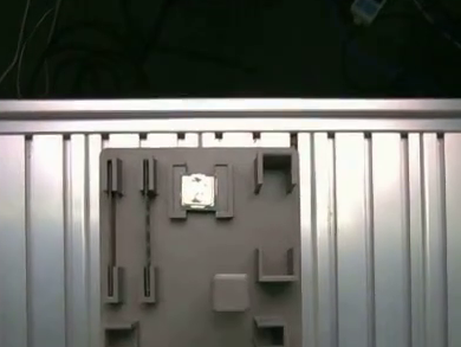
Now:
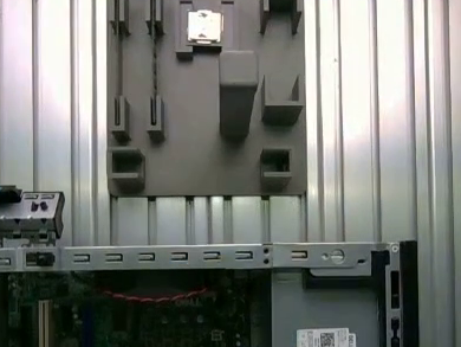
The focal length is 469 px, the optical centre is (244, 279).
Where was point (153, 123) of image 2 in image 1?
[146, 295]
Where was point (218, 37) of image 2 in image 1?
[211, 201]
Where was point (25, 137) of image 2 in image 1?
[18, 298]
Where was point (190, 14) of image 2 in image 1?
[184, 178]
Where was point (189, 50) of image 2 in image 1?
[183, 215]
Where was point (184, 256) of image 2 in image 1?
out of view
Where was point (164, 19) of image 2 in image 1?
[158, 181]
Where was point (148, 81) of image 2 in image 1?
[141, 242]
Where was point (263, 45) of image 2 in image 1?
[257, 203]
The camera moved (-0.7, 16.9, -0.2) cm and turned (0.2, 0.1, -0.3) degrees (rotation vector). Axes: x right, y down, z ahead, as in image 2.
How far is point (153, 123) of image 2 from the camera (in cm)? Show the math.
In image 1: (146, 295)
Lens distortion: small
Corrected for the turn = (146, 295) rotated by (-0.2, -0.1, 0.3) degrees = (145, 296)
Shift in y = 296 - 123 = 173 px
Pixels from centre = 296 - 279 = 17 px
Depth = (focal length · move down - pixels from centre · move ahead) / shift = (469 · 16.9 - 17 · (-0.2)) / 173 = (7926.1 - (-3.4)) / 173 = 7929.5 / 173 = 45.8 cm
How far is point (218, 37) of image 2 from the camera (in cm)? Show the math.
In image 1: (211, 201)
Lens distortion: small
Corrected for the turn = (211, 201) rotated by (-0.2, -0.1, 0.3) degrees = (211, 202)
Shift in y = 202 - 37 = 165 px
Pixels from centre = 202 - 279 = -77 px
Depth = (focal length · move down - pixels from centre · move ahead) / shift = (469 · 16.9 - (-77) · (-0.2)) / 165 = (7926.1 - 15.4) / 165 = 7910.7 / 165 = 47.9 cm
